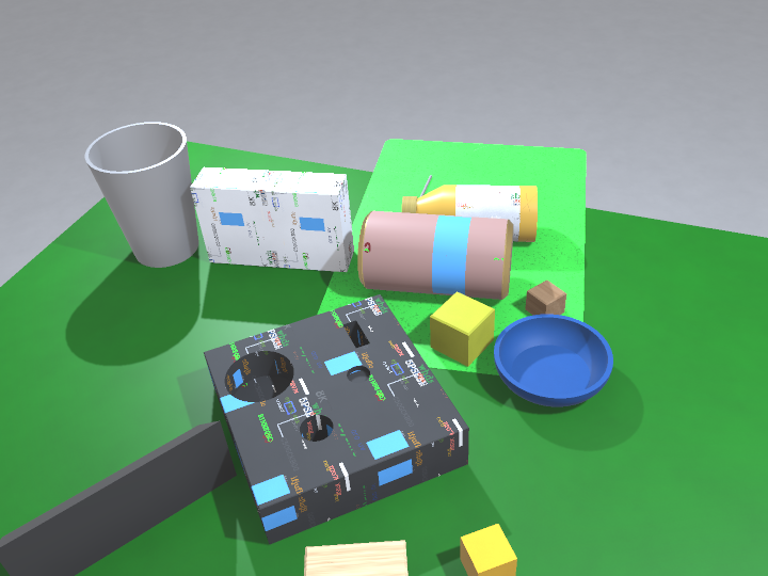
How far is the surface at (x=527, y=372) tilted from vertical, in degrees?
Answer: 90°
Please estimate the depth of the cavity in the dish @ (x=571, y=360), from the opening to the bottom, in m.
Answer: 0.020 m
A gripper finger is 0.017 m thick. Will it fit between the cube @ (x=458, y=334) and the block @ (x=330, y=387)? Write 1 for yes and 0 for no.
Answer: 1
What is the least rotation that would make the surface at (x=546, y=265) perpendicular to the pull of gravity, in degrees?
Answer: 0°
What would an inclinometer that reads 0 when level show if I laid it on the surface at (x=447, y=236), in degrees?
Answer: 23°
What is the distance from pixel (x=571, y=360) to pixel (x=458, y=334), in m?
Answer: 0.090 m
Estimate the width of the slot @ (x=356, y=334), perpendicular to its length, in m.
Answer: 0.011 m
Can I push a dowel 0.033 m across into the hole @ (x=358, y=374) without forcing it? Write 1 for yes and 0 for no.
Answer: 0
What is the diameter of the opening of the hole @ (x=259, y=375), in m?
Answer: 0.049 m
